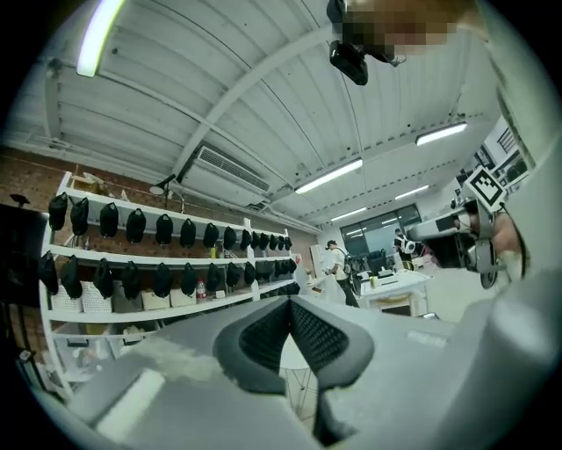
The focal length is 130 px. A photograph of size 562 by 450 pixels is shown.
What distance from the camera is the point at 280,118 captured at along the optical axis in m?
1.296

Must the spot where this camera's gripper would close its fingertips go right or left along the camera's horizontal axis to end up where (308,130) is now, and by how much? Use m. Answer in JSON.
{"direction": "right", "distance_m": 0.298}

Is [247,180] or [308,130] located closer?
[308,130]

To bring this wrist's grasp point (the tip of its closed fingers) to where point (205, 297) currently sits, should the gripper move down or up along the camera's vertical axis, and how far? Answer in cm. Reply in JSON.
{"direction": "down", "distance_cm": 61.3}

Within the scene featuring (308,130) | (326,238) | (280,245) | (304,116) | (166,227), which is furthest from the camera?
(326,238)

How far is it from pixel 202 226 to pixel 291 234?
3006mm

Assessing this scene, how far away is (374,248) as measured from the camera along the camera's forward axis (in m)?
4.571

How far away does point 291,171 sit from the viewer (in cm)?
229.6

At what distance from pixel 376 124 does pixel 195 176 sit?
266.5cm

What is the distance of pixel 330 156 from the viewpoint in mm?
2050

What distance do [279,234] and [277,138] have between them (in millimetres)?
1518

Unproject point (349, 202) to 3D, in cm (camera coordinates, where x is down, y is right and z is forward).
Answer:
(-87.9, 198.7, 383.4)

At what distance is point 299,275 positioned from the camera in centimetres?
257.6

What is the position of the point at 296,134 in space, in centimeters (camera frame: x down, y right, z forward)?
(-130.0, 14.2, 156.1)

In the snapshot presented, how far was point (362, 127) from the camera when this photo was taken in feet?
4.831

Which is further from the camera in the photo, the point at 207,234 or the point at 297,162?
the point at 297,162

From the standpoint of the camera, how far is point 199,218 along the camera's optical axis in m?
1.202

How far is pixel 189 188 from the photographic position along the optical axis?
1.669 meters

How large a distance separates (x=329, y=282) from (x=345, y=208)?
2.525 m

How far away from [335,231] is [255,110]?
4.848 metres

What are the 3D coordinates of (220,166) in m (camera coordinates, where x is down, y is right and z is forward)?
(-0.830, -0.836, 1.510)

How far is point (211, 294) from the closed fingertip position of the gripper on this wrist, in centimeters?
147.9

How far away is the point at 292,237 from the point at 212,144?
3.248m

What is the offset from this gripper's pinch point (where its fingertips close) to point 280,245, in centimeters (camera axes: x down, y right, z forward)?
(19.9, -9.7, 212.4)

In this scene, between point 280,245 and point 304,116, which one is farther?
point 280,245

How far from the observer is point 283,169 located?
2.198 metres

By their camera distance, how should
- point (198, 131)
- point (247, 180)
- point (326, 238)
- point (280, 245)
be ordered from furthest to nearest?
point (326, 238) → point (280, 245) → point (247, 180) → point (198, 131)
